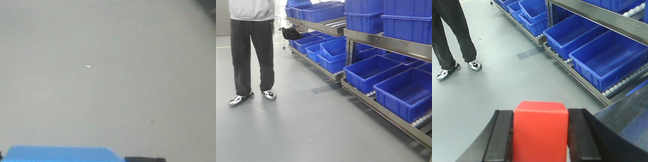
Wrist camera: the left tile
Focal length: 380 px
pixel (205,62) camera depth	1.5 m
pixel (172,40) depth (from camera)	1.6 m
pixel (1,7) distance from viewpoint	1.4 m
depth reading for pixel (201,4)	1.7 m
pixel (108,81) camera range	1.4 m
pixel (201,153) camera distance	1.3 m
